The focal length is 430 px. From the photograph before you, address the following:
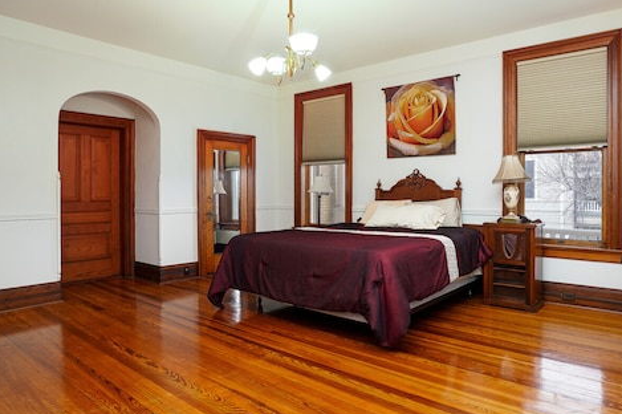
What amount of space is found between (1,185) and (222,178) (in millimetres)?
2555

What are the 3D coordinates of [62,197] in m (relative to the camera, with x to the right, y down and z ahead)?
(-3.00, -0.13, 5.40)

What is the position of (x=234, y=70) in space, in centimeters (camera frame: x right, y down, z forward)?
(-105, -188, 596)

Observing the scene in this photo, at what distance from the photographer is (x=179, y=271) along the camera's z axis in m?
5.70

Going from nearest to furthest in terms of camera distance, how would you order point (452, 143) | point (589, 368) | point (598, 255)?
point (589, 368)
point (598, 255)
point (452, 143)

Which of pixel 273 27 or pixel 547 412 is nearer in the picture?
pixel 547 412

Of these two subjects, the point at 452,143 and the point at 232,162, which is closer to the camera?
the point at 452,143

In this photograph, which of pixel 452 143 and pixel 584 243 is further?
pixel 452 143

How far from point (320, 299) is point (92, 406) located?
1613mm

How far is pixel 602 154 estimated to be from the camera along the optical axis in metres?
4.05

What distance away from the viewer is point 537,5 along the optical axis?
12.4 ft

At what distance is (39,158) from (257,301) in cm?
265

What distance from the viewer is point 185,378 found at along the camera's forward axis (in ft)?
8.60

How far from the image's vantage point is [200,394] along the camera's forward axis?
2.41m

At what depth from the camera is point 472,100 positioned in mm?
4832

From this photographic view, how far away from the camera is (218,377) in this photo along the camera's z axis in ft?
8.64

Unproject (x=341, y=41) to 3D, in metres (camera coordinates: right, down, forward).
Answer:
(0.35, -1.87, 4.80)

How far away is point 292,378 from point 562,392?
4.97 ft

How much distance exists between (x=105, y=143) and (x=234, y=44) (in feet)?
7.56

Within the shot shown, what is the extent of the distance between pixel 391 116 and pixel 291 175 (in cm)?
196

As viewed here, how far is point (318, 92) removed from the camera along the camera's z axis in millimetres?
6269

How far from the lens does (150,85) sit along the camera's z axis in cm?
536

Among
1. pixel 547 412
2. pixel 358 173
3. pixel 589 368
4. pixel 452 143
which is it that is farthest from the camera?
pixel 358 173
